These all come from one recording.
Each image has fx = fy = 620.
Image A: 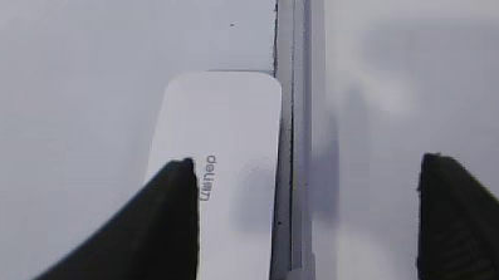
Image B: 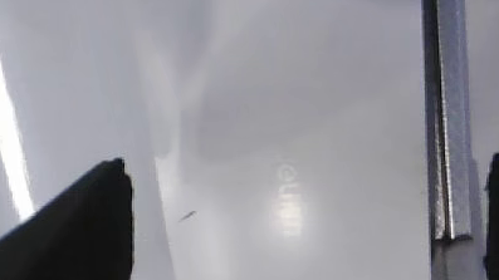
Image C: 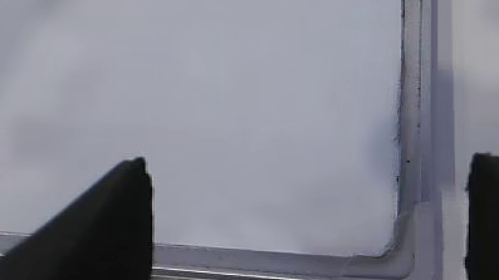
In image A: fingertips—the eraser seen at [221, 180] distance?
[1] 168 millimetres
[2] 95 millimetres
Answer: [1]
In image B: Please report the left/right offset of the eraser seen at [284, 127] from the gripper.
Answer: Left: 4 millimetres
